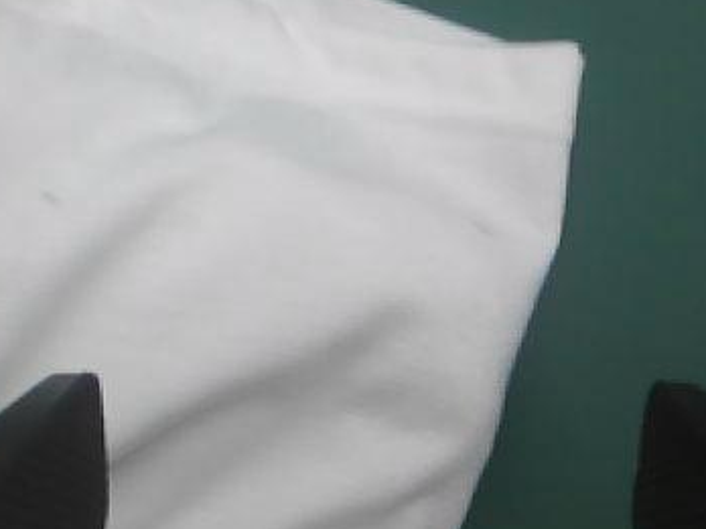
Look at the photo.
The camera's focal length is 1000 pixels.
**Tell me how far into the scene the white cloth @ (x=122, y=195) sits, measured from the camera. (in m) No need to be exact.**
I'd say 0.24 meters.

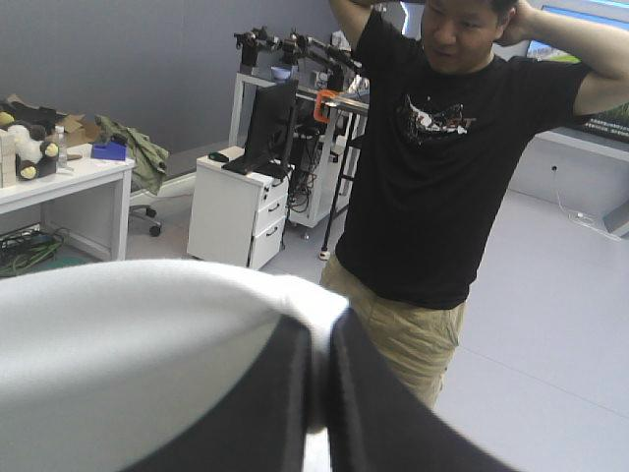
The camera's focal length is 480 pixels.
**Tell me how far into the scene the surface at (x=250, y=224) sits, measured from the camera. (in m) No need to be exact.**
I'd say 2.60 meters.

